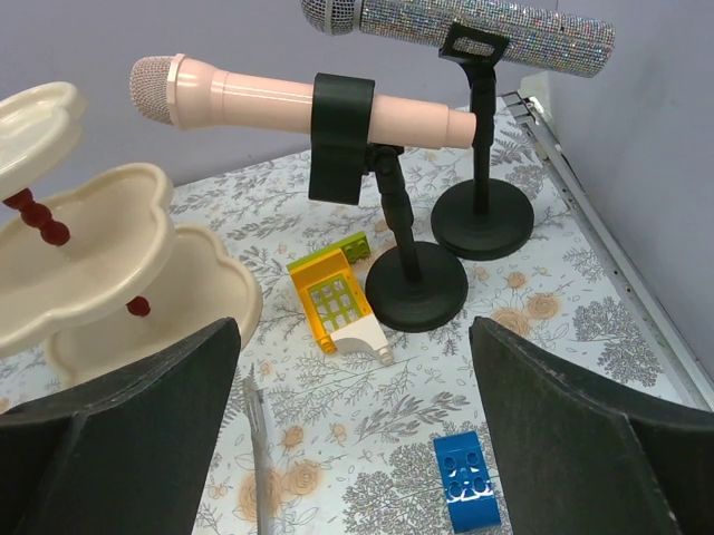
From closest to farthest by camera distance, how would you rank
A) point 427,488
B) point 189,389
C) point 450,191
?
point 189,389, point 427,488, point 450,191

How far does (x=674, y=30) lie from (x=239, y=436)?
0.512m

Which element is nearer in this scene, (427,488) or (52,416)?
(52,416)

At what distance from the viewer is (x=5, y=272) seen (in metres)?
0.435

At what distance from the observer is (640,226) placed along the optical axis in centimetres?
44.3

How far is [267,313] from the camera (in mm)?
505

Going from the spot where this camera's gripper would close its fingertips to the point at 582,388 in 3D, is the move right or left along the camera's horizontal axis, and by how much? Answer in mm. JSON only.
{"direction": "right", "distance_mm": 46}

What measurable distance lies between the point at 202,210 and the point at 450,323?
400mm

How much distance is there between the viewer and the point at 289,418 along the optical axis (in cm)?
42.7

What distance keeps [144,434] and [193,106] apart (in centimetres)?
25.4

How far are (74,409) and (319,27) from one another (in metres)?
0.329

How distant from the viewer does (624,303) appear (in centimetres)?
41.8

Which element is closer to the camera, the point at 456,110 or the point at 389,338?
the point at 456,110

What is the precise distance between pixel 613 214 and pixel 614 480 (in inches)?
19.67

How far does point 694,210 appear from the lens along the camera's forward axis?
0.363 m

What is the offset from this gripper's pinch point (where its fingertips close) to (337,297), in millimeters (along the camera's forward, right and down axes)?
(346, -21, 9)

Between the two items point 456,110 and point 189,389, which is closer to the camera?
point 189,389

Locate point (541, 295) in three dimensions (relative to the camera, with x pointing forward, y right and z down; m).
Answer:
(0.440, 0.186, 0.024)

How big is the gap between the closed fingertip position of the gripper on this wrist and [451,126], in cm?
20.0

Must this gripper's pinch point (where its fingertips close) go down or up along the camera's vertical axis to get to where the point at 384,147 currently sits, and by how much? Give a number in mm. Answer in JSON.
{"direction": "up", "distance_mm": 111}

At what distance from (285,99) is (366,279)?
25.1cm

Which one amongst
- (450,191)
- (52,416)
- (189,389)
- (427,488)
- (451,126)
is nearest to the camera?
(52,416)

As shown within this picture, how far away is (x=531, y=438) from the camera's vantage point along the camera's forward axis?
100mm

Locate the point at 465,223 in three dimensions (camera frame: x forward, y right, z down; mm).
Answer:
(492, 122, -55)

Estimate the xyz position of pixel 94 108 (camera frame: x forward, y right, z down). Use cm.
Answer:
(56.9, -34.6, -21.5)

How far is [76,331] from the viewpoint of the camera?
1.790ft

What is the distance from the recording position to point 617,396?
82 mm
